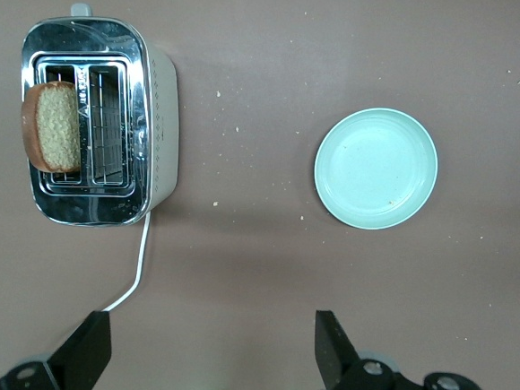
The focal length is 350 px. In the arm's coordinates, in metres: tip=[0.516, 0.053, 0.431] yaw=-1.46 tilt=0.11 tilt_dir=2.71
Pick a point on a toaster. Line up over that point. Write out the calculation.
Toaster: pixel (124, 80)
Where the gripper would land: (244, 175)
Offset right in the picture ~ -0.130 m
Offset up in the picture ~ 0.141 m
Picture right, in the arm's axes = (cos(yaw), sin(yaw)) = (cos(-1.46), sin(-1.46)) = (0.111, -0.994)
Picture up, in the arm's axes = (-sin(yaw), cos(yaw)) = (0.994, 0.111)
Move = offset right * picture right + offset up * picture up = -0.130 * (0.111, -0.994) + 0.141 * (0.994, 0.111) = (0.126, 0.145) m
New position = tip + move = (0.516, 0.053) + (0.126, 0.145) = (0.642, 0.198) m
Distance to move = sqrt(0.126**2 + 0.145**2) = 0.192 m
Lined up already (within 0.02 m)? 0.192 >= 0.02, so no
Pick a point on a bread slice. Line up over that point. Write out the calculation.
Bread slice: pixel (50, 125)
Where the gripper would land: (244, 175)
Offset right in the picture ~ -0.208 m
Offset up in the picture ~ 0.093 m
Picture right, in the arm's axes = (cos(yaw), sin(yaw)) = (cos(-1.46), sin(-1.46)) = (0.111, -0.994)
Picture up, in the arm's axes = (-sin(yaw), cos(yaw)) = (0.994, 0.111)
Move = offset right * picture right + offset up * picture up = -0.208 * (0.111, -0.994) + 0.093 * (0.994, 0.111) = (0.069, 0.217) m
New position = tip + move = (0.516, 0.053) + (0.069, 0.217) = (0.585, 0.270) m
Distance to move = sqrt(0.069**2 + 0.217**2) = 0.228 m
Lined up already (within 0.02 m)? 0.228 >= 0.02, so no
